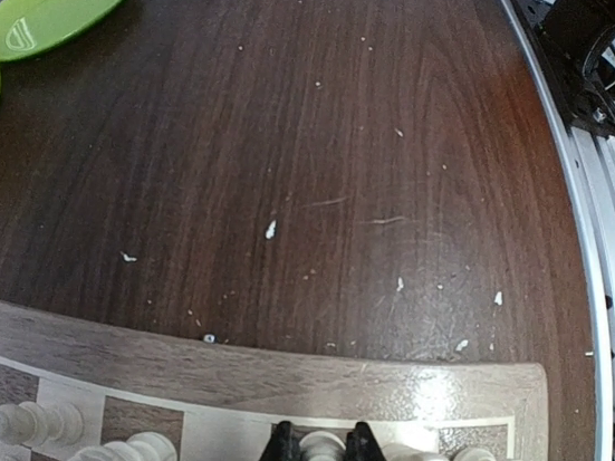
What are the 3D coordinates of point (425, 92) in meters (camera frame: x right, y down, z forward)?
(0.076, -0.090, 0.224)

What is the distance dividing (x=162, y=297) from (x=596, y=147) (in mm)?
310

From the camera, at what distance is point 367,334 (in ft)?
0.514

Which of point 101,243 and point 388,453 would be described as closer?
point 388,453

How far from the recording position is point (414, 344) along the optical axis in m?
0.156

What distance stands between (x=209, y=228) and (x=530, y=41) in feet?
1.040

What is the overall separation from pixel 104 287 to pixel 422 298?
14.7 cm

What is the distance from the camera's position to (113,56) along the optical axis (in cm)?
21.9

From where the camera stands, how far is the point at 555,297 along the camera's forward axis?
0.171 metres

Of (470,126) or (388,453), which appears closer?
(388,453)

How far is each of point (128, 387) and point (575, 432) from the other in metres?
0.209

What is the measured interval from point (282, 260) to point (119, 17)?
239 millimetres

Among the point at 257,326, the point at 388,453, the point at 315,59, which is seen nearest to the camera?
the point at 388,453

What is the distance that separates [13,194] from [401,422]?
225 mm

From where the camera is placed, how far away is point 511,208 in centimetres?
19.2

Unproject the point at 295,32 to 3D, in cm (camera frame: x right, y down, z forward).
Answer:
(-0.9, -13.8, 23.8)

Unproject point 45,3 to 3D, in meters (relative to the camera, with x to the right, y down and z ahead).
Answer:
(-0.240, -0.208, 0.245)

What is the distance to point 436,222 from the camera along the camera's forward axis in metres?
0.183

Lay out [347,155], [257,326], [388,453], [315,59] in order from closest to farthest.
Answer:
[388,453] < [257,326] < [347,155] < [315,59]

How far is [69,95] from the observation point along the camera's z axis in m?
0.202

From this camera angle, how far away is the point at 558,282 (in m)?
0.175

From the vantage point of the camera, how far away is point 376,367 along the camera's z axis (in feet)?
0.418

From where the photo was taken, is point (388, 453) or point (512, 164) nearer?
point (388, 453)
